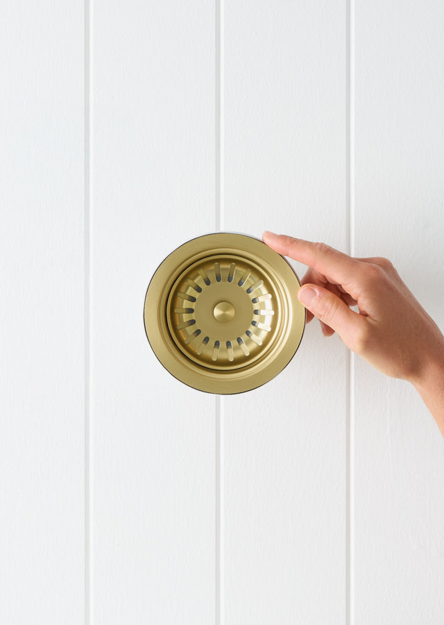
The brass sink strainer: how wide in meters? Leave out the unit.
0.112
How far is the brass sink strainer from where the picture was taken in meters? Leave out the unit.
0.506
